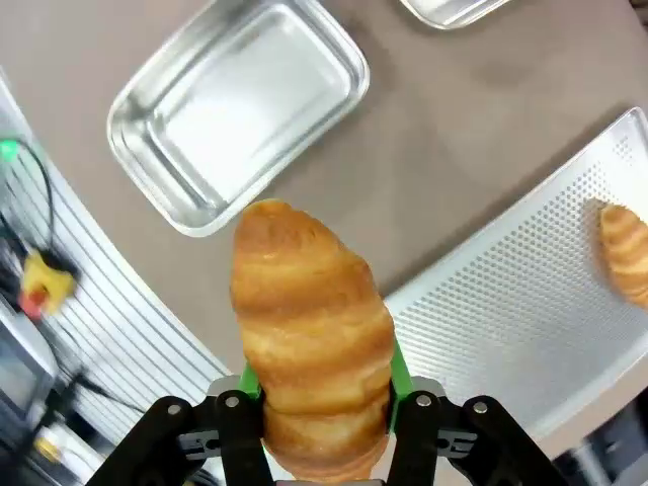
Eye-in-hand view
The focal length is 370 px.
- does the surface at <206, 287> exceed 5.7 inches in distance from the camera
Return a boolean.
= true
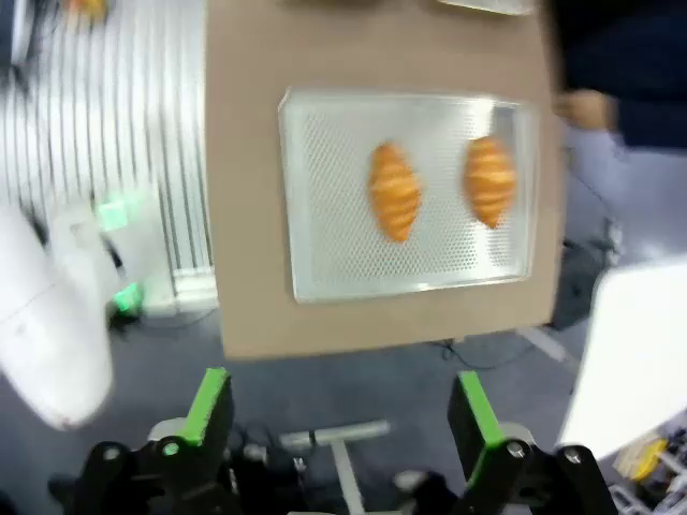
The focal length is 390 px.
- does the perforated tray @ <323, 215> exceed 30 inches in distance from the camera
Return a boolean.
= false
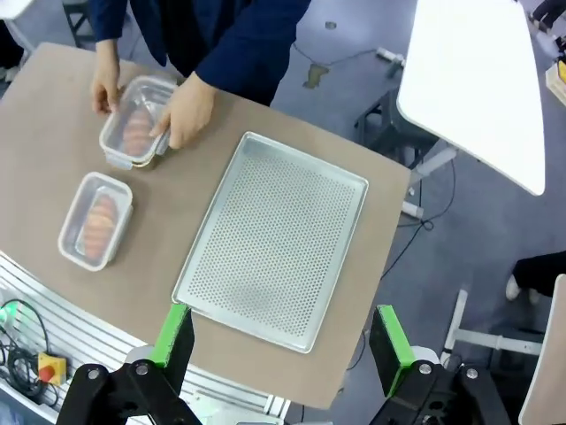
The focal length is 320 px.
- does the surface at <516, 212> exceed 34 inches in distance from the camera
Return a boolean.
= true
